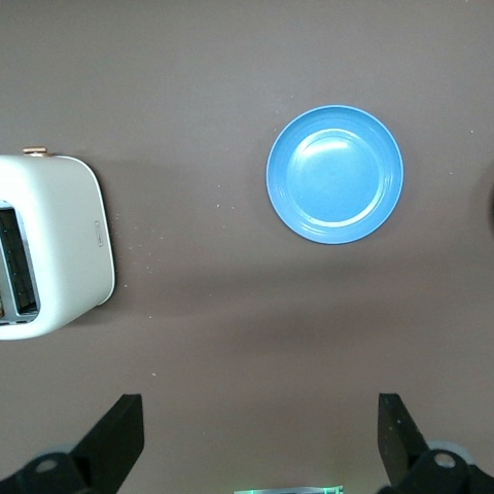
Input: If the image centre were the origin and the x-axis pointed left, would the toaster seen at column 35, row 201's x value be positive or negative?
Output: Positive.
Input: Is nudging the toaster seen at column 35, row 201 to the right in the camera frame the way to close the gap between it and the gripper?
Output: Yes.
